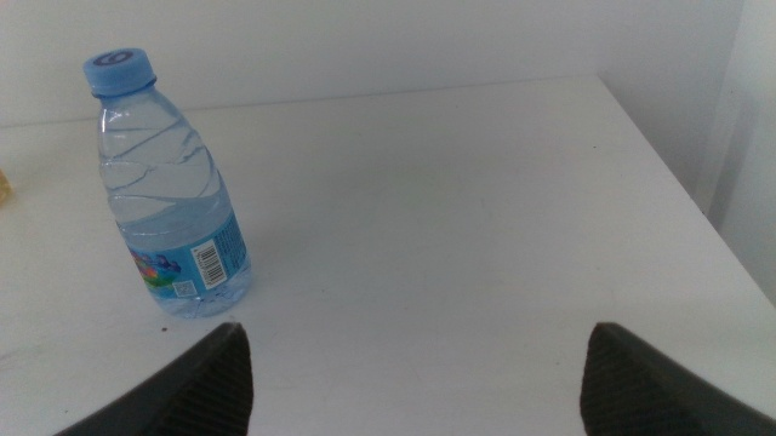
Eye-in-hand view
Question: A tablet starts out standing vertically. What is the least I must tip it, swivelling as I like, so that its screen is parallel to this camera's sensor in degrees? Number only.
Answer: 36

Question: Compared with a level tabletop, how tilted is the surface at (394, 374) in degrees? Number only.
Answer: 0

